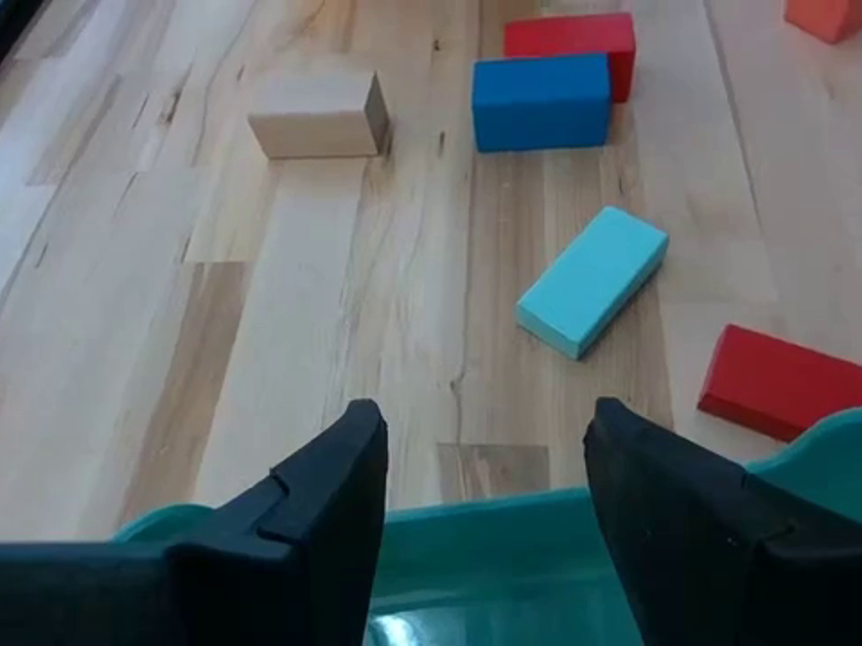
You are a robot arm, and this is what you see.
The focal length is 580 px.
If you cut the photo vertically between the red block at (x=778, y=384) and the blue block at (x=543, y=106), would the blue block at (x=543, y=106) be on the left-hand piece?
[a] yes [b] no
a
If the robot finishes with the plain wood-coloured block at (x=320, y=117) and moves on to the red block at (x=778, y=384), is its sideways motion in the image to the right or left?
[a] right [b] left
a
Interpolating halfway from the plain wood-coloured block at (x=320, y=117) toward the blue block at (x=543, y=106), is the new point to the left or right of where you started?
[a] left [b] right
b
